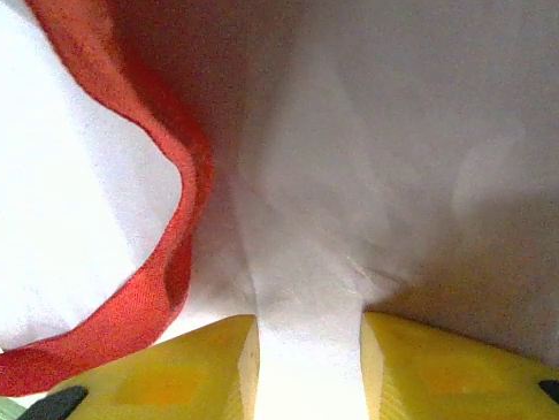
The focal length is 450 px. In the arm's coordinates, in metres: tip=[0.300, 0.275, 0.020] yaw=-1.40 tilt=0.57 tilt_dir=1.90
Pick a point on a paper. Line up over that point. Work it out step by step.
Paper: at (416, 96)
Going straight down, the gripper lands at: (328, 310)
Error right in the image ≈ 0.014 m
Error up in the image ≈ 0.053 m
Image right, in the arm's axes = (cos(yaw), sin(yaw)) = (cos(-1.40), sin(-1.40)) = (0.170, -0.985)
Image up, in the arm's axes = (-sin(yaw), cos(yaw)) = (0.985, 0.170)
Move = error right × image right + error up × image up = 0.014 × (0.170, -0.985) + 0.053 × (0.985, 0.170) = (0.055, -0.005) m
Goal = tip + move = (0.300, 0.275) + (0.055, -0.005) = (0.355, 0.270) m
Distance to move = √(0.055² + (-0.005)²) = 0.055 m
Already lined up (within 0.02 m)? 0.055 ≥ 0.02, so no
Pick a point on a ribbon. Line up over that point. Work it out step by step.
Ribbon: at (196, 174)
Going straight down, the gripper lands at: (328, 310)
Error right in the image ≈ -0.021 m
Error up in the image ≈ 0.036 m
Image right, in the arm's axes = (cos(yaw), sin(yaw)) = (cos(-1.40), sin(-1.40)) = (0.170, -0.985)
Image up, in the arm's axes = (-sin(yaw), cos(yaw)) = (0.985, 0.170)
Move = error right × image right + error up × image up = -0.021 × (0.170, -0.985) + 0.036 × (0.985, 0.170) = (0.032, 0.027) m
Goal = tip + move = (0.300, 0.275) + (0.032, 0.027) = (0.332, 0.302) m
Distance to move = √(0.032² + 0.027²) = 0.042 m
Already lined up (within 0.02 m)? 0.042 ≥ 0.02, so no
